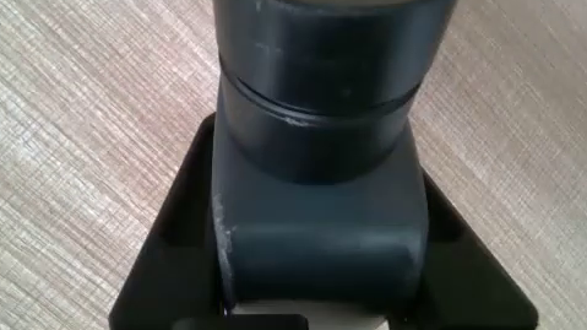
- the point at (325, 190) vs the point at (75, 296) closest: the point at (325, 190)
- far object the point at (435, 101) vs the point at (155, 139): the point at (435, 101)
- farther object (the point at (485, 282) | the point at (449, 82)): the point at (449, 82)
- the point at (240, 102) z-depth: 6.5 cm
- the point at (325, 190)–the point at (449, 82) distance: 16.1 cm
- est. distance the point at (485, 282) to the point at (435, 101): 14.4 cm
